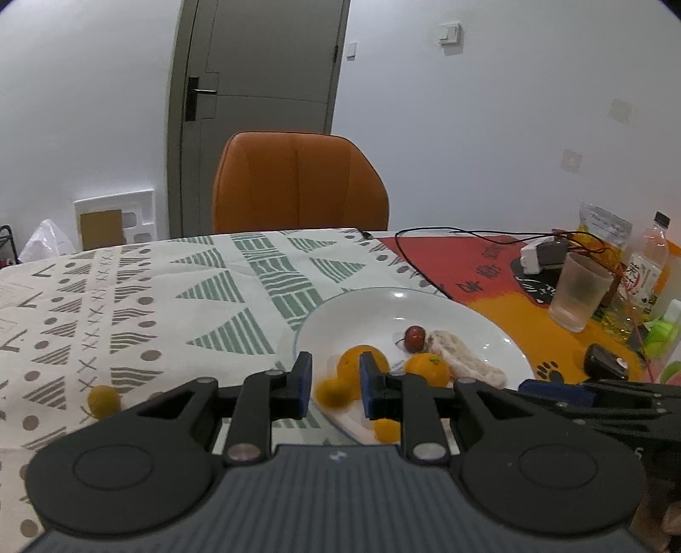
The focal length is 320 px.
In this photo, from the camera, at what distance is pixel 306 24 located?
4.140 ft

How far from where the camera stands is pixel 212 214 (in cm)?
61.5

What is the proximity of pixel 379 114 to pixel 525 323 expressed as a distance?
1.195 m

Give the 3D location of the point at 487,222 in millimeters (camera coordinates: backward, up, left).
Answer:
(-883, 191, -461)

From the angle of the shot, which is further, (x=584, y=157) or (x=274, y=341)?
(x=584, y=157)

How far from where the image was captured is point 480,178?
2.866 feet

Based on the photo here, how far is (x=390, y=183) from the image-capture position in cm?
128.4

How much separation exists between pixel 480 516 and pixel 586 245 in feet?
2.254

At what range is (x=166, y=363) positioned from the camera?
235mm

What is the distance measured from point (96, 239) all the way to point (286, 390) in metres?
1.702

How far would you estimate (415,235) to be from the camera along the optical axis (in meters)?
0.621

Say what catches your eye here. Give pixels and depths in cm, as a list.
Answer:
- tablecloth (141,297): 30.6 cm
- cup (578,294): 35.6 cm
- chair (297,183): 78.5 cm

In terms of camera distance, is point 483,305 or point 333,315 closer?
point 333,315

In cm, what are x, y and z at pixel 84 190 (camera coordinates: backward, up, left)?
(-116.3, 47.5, 128.2)

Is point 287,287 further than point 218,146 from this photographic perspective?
No

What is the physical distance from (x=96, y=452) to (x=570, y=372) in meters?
0.426

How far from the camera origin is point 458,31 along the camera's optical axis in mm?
758

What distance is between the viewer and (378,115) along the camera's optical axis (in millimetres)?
1269
